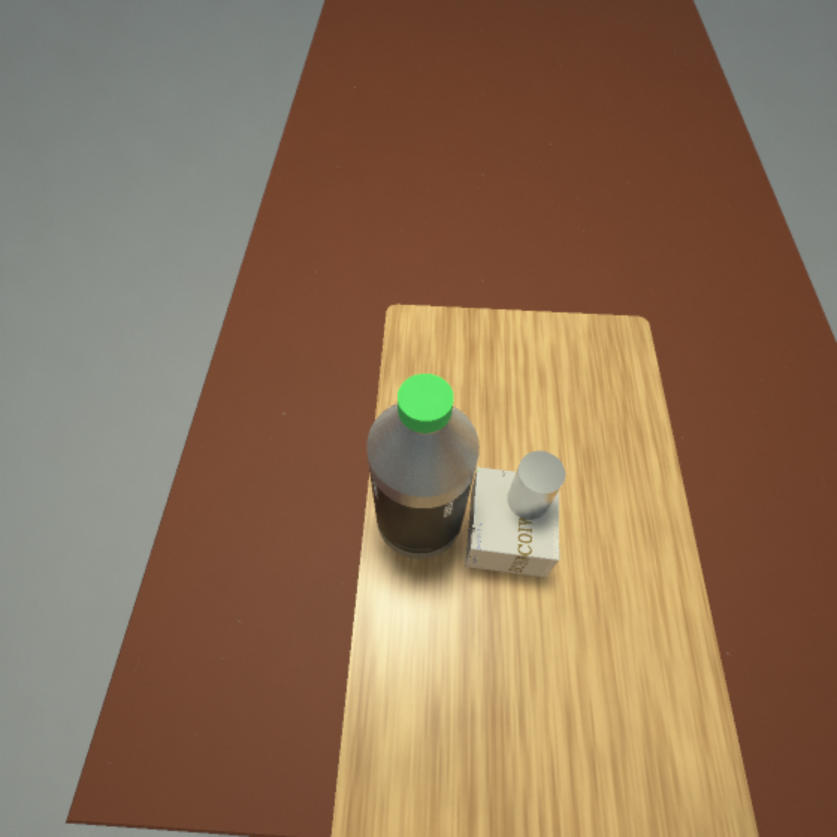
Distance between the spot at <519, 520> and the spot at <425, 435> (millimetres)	135
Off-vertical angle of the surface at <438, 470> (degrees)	31
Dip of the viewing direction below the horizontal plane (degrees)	59
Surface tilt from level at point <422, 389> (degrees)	0
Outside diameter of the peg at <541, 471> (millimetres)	31
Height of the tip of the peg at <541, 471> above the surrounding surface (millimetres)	49
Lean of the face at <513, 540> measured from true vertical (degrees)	90
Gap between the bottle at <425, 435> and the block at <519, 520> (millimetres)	5
